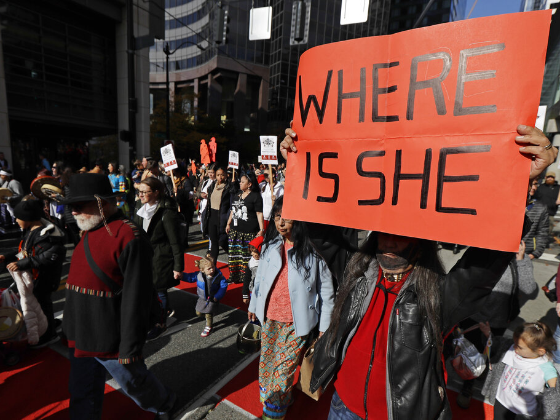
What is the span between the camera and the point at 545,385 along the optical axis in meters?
2.24

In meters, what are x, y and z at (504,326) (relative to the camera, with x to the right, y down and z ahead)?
(2.18, 1.13, 3.06)

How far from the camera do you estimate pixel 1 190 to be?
6.63 m

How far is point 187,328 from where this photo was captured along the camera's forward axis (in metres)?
4.08

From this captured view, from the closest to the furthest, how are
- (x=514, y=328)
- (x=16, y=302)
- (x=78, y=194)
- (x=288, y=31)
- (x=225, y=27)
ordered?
(x=78, y=194) → (x=16, y=302) → (x=514, y=328) → (x=225, y=27) → (x=288, y=31)

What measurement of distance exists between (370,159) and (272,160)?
5384mm

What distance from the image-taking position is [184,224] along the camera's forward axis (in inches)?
202

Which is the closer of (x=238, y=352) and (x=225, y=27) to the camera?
(x=238, y=352)

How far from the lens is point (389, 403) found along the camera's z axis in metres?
1.54

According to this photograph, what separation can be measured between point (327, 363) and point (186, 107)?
114 ft

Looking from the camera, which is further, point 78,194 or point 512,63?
point 78,194

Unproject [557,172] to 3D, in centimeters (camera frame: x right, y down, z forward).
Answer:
(1713, -232, 1957)

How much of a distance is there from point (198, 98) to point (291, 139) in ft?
134

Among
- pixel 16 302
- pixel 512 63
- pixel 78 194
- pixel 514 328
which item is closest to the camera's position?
pixel 512 63

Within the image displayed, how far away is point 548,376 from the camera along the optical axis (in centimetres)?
223

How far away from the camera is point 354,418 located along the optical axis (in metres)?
1.70

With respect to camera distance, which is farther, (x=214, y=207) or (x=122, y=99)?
(x=122, y=99)

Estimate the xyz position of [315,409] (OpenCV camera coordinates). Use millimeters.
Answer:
(323, 1826, 2837)

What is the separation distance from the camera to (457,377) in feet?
10.8

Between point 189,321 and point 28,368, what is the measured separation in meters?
1.77

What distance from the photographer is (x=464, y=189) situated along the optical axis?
4.62 ft

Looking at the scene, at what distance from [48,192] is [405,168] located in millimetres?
3938

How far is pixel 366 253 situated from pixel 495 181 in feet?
2.44
